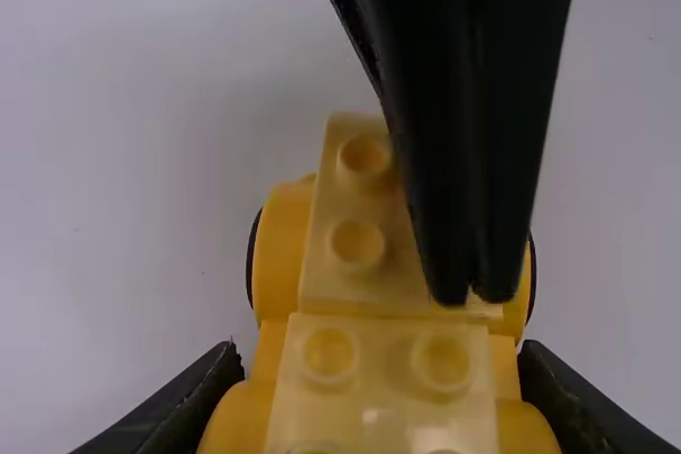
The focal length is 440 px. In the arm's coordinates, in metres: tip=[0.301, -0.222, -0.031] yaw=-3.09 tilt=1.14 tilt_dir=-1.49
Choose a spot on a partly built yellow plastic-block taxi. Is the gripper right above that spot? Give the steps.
Partly built yellow plastic-block taxi: at (387, 429)
Spot straight below the gripper: (370, 368)
Offset right in the picture ≈ 0.004 m
Offset up in the picture ≈ -0.019 m
Picture right, in the arm's axes = (cos(yaw), sin(yaw)) = (cos(-3.09), sin(-3.09)) = (-0.999, -0.052)
Picture up, in the arm's axes = (-sin(yaw), cos(yaw)) = (0.052, -0.999)
Move = offset right · picture right + offset up · picture up = 0.004 · (-0.999, -0.052) + (-0.019) · (0.052, -0.999) = (-0.005, 0.019) m
Target = tip + move = (0.301, -0.222) + (-0.005, 0.019) = (0.296, -0.203) m
Distance to move = √((-0.005)² + 0.019²) = 0.01965 m
Lined up (within 0.02 m)? 0.01965 < 0.02, so yes
